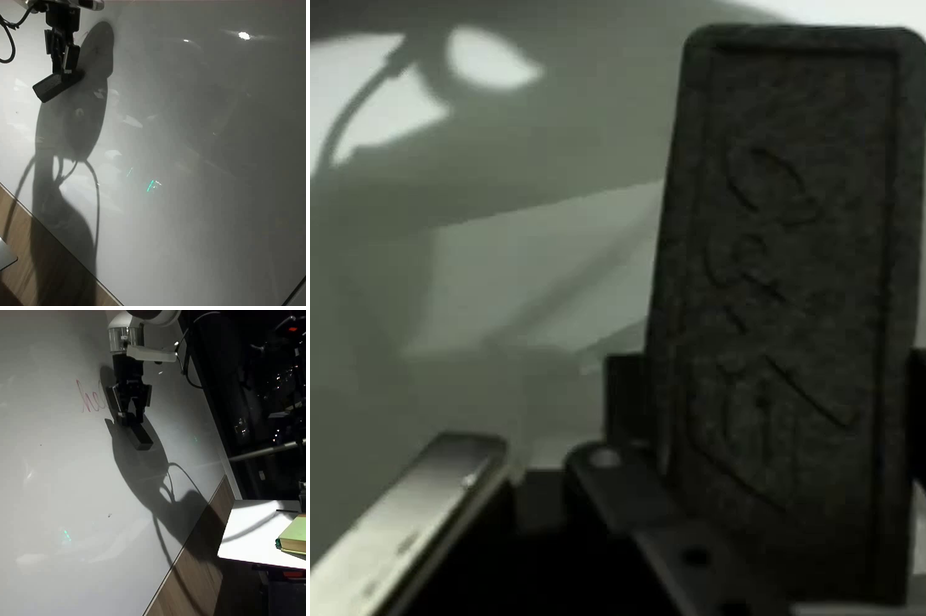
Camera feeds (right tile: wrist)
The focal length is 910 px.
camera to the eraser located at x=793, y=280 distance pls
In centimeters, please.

Looks like 16.7 centimeters.

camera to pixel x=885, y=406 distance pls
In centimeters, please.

Maybe 15.6 centimeters.

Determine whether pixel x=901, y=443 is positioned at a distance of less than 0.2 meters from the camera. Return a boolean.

True

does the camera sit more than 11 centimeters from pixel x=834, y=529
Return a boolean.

True

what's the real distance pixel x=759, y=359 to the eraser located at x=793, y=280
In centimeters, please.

About 1.6 centimeters apart.

